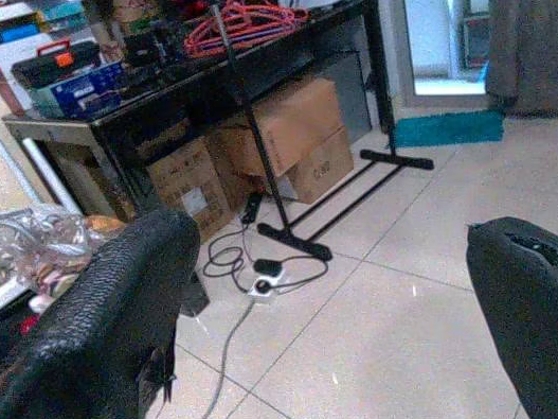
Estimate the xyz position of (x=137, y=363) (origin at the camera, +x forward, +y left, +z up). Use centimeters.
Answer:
(7.0, 2.2, -2.4)

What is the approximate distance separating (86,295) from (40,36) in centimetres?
158.4

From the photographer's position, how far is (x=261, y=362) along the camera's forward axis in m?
1.129

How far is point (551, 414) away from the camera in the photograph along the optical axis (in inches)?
2.82

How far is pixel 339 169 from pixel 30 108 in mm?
1098

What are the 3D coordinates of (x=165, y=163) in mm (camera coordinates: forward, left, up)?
(1487, 382, 155)

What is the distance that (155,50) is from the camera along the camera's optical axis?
4.523 feet

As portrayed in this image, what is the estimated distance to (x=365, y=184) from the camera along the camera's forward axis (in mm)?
1693

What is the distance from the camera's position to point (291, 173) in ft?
5.355

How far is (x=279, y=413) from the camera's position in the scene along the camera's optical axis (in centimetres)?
99.9

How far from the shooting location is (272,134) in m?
1.462

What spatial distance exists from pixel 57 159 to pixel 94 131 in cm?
67.1

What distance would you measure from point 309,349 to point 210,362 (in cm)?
27.4

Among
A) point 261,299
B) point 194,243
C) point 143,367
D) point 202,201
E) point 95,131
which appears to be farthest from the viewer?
point 202,201

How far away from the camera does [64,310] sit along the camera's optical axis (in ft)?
0.216

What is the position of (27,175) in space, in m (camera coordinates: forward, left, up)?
(1.540, 0.875, 0.119)

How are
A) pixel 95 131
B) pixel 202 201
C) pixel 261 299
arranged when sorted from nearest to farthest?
pixel 95 131 < pixel 261 299 < pixel 202 201

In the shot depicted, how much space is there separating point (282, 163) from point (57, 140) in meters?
0.691

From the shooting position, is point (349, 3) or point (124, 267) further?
point (349, 3)

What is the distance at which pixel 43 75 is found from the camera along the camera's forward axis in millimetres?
1328

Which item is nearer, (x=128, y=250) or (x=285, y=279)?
(x=128, y=250)

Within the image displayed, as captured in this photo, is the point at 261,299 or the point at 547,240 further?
the point at 261,299

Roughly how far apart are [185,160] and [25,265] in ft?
1.984
